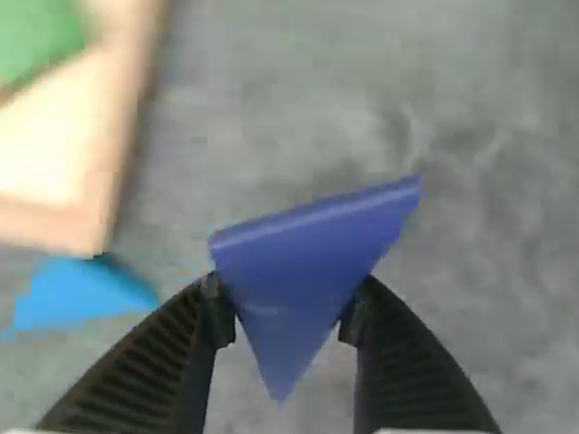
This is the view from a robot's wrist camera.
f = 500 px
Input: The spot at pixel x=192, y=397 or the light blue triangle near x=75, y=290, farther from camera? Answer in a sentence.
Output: Checking the spot at pixel x=192, y=397 against the light blue triangle near x=75, y=290, the farther from the camera turns out to be the light blue triangle near x=75, y=290.
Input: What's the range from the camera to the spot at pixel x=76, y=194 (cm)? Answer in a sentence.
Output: The spot at pixel x=76, y=194 lies at roughly 14.4 cm from the camera.
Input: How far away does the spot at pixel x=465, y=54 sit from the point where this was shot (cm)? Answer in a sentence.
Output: The distance from the camera to the spot at pixel x=465, y=54 is 14.5 cm.
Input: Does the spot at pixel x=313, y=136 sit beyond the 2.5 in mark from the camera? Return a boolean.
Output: true
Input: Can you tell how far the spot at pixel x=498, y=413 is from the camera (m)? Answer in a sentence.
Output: Seen from the camera, the spot at pixel x=498, y=413 lies at a depth of 0.198 m.
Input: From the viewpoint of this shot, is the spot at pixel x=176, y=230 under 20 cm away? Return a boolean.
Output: true
